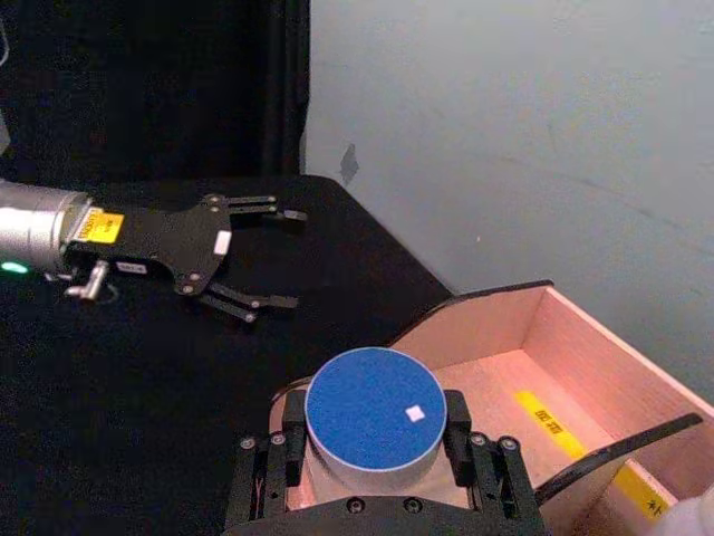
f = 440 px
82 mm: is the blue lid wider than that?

no

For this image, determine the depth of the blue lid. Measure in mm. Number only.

145

